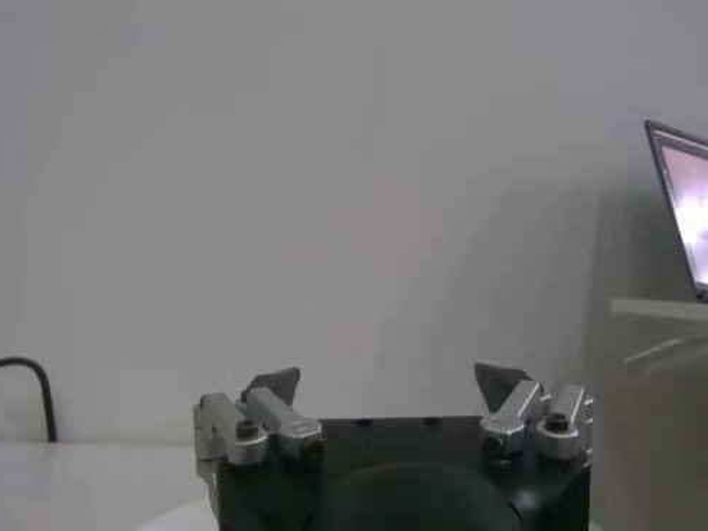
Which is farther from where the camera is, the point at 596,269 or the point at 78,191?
the point at 596,269

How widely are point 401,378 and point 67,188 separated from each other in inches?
16.62

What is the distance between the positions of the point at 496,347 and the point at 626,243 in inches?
10.08

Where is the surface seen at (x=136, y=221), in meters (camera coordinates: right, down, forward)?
(-0.230, -0.046, 0.515)

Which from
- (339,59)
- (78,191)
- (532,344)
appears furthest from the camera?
(532,344)

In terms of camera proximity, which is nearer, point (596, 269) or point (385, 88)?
point (385, 88)

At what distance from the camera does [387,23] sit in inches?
22.82

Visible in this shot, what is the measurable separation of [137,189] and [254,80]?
0.177 meters

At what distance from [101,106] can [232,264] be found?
0.696ft

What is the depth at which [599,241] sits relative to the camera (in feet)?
2.148

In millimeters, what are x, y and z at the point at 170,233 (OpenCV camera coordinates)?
(-197, -35, 522)

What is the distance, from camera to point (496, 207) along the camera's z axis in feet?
2.022

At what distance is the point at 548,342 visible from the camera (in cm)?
62.8

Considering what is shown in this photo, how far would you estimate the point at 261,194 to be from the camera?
54.6 cm

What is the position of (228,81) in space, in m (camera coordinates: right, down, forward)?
(-0.139, -0.204, 0.538)

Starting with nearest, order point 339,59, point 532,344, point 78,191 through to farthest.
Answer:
point 78,191 < point 339,59 < point 532,344

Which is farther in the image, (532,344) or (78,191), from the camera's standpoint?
(532,344)

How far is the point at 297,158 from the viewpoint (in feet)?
1.824

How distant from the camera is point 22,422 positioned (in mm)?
484

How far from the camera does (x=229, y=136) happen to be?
0.538 metres

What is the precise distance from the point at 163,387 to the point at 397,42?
1.586 ft

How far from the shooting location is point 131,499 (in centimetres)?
39.1

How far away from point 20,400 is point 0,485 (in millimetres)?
113
